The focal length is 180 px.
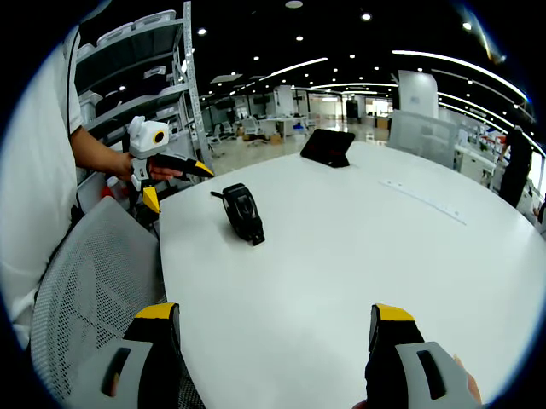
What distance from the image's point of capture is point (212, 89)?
173.96 inches

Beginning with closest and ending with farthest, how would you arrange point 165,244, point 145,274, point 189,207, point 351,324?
point 351,324 → point 145,274 → point 165,244 → point 189,207

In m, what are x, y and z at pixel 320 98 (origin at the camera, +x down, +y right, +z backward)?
(-3.838, 1.443, -4.851)

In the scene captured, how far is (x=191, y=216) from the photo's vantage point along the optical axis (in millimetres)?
414

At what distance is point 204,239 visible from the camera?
33.2cm

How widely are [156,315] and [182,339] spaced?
0.13 m

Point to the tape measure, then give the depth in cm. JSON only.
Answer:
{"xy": [245, 214], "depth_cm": 30.0}

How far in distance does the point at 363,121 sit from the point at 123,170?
20.269ft

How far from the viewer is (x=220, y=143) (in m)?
4.95

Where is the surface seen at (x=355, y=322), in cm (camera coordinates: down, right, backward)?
(12.2, 9.1, -16.7)

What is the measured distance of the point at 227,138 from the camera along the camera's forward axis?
16.836ft

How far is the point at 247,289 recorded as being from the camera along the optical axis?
22.9 centimetres

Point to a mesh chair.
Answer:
(95, 290)

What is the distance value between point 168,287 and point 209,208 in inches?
9.34

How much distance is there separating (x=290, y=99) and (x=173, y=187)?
5.36m

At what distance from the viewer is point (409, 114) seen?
74.4cm

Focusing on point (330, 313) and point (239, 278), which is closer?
point (330, 313)

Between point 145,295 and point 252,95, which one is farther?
point 252,95

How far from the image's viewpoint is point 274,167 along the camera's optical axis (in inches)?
24.01
